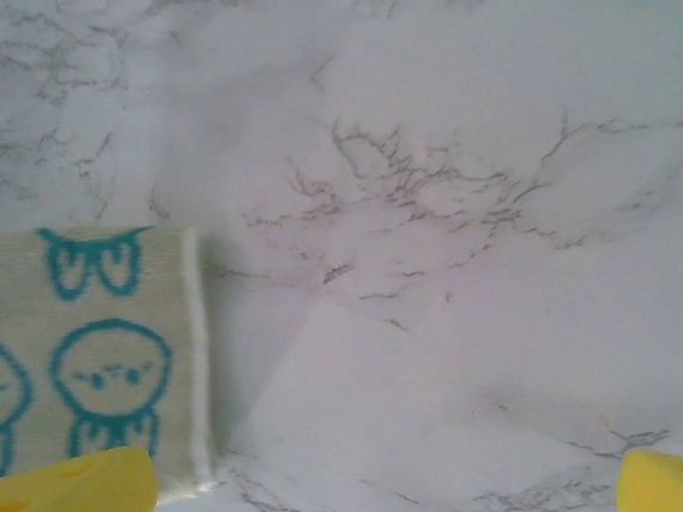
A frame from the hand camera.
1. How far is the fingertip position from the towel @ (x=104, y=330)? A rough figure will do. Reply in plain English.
Distance from the claw tips to the towel is estimated at 17 cm.
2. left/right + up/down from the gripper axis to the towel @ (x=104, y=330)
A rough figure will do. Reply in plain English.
Aligning the claw with the towel @ (x=104, y=330) in the gripper's own frame takes 13 cm to the left and 3 cm down.
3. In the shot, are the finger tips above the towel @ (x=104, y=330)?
No.
